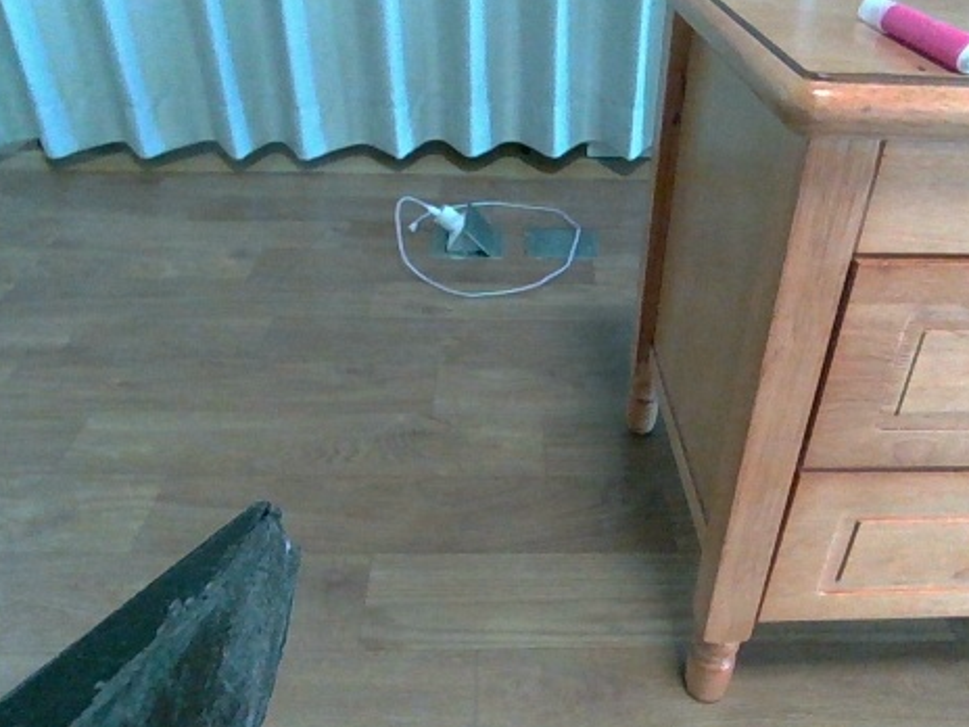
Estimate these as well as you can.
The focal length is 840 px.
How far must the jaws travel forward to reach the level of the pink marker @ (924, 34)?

0.377 m

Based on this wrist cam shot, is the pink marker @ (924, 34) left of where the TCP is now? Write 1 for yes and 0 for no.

0

